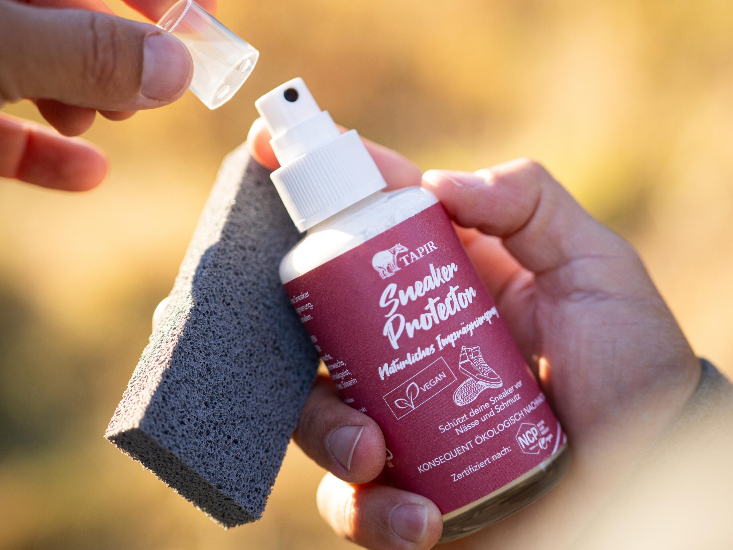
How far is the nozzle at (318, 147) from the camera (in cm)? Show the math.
Opposite edges: (276, 87), (343, 209)
True size ≈ 3.7 cm
Size in pixels = √((343 − 276)² + (209 − 87)²) = 139 px
Focal length ≈ 1900 px
Distance from the camera = focal length × true size ÷ size in pixels = 1900 × 3.7 ÷ 139 = 50.6 cm
